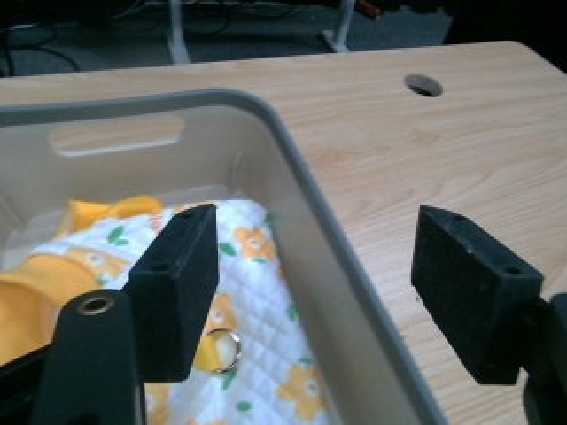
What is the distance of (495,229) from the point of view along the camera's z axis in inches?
13.18

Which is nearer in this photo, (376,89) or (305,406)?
(305,406)

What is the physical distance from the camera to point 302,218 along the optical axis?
224 millimetres

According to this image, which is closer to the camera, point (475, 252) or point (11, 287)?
point (475, 252)

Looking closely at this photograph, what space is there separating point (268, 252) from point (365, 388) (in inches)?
3.72

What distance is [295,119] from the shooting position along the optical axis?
38.8 cm

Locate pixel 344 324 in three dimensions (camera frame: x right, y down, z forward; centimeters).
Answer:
(3.1, 5.7, 19.5)

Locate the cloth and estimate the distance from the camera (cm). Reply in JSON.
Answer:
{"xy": [259, 355], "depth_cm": 20.6}

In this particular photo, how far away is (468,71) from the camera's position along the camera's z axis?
1.662 feet

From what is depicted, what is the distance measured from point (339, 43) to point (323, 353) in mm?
1685

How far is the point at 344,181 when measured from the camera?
1.127 feet

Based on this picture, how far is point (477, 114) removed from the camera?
0.444 m

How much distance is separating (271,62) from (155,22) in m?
1.431

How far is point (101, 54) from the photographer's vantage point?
1.417 meters

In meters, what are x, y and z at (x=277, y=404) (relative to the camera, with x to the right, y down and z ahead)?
(-0.003, 0.095, 0.189)

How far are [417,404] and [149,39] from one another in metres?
1.678

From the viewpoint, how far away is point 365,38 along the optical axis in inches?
73.67

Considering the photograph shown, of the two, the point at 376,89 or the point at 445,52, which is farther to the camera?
the point at 445,52

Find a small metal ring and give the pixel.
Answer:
(225,347)
